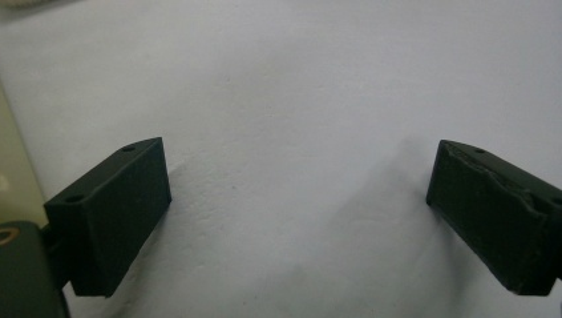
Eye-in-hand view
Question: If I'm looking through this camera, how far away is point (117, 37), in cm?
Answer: 12.8 centimeters

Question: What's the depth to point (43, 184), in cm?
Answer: 10.0 centimeters

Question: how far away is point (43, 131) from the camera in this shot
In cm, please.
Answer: 10.8 centimeters

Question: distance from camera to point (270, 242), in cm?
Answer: 9.5 centimeters

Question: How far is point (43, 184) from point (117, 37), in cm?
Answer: 7.0 centimeters

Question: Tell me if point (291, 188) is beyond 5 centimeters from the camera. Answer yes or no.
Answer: yes

